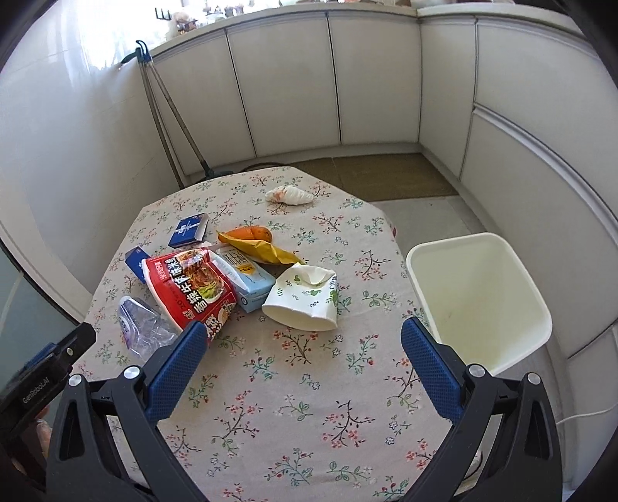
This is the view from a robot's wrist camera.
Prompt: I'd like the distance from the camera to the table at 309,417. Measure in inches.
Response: 8.3 in or so.

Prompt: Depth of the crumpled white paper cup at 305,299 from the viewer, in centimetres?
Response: It's about 27.5 cm away.

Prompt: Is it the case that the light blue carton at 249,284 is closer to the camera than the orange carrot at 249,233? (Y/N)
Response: Y

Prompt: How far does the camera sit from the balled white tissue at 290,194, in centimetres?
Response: I'd estimate 44.1 cm.

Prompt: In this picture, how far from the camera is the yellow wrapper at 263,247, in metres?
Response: It's about 0.305 m away.

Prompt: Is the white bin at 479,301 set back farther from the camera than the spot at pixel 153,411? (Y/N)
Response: Y

